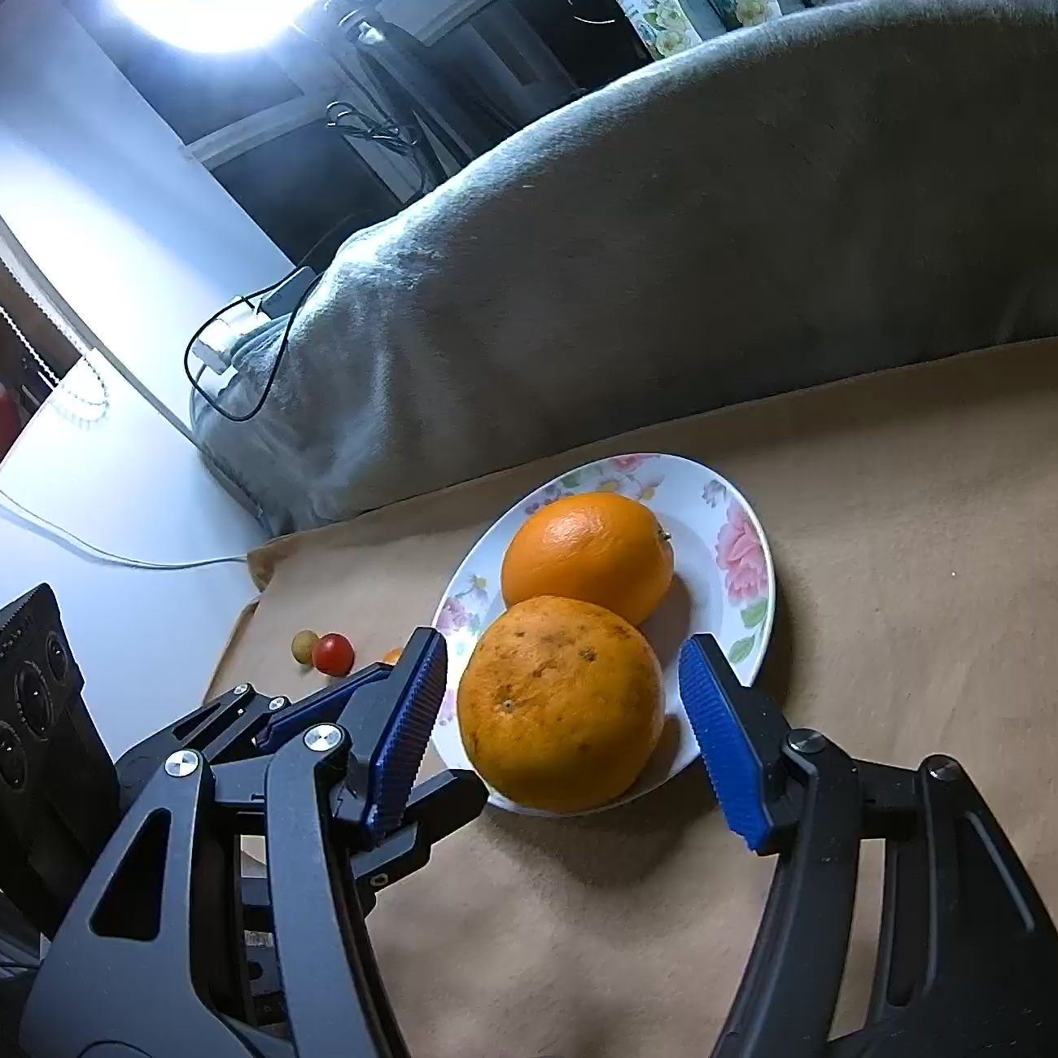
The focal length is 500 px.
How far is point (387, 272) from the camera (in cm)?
23.8
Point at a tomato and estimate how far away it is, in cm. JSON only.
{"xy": [334, 655], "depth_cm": 33.6}
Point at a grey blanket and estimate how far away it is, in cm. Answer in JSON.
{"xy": [827, 192], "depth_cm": 15.0}
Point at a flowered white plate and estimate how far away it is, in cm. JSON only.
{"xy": [723, 589], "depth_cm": 19.3}
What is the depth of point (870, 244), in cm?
16.0
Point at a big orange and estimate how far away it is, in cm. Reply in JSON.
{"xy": [601, 548], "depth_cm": 18.9}
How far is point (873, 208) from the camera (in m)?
0.15
